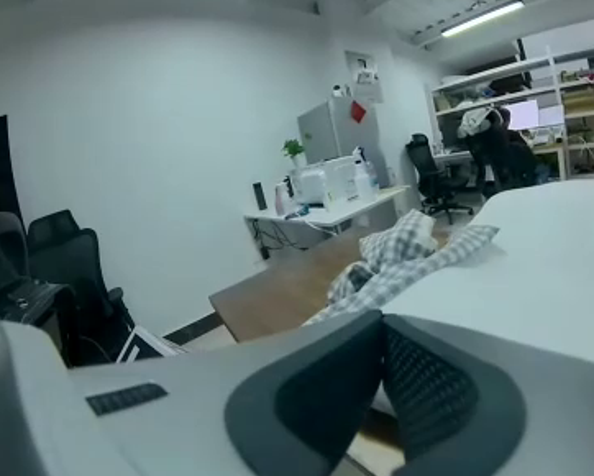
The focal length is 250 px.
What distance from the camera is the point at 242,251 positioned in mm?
2094

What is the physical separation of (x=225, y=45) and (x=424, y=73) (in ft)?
10.36

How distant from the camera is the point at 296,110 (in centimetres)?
213.5

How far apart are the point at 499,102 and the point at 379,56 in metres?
1.80

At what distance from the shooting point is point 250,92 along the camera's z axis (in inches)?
75.86

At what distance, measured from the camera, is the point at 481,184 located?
72.20 inches

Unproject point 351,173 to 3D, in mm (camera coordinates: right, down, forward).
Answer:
(307, -374, 1371)

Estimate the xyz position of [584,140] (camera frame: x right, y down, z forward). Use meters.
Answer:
(3.389, -1.079, 1.475)

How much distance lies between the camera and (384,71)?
2342mm

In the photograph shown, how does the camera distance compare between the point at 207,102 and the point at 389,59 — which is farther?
the point at 389,59

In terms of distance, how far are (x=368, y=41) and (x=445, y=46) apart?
202.8 centimetres

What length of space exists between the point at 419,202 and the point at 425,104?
1.77 m

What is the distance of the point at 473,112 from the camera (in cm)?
151.8

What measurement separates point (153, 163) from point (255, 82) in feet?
3.41

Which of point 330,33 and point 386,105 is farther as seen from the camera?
point 386,105

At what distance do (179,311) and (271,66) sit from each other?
2.14m

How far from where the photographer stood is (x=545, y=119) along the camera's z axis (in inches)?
61.13

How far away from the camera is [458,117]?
121.30 inches

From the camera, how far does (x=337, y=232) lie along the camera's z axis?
1.09 m

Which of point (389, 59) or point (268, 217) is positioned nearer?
point (268, 217)

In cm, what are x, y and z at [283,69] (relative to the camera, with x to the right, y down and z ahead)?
(-21.6, -152.3, 201.7)
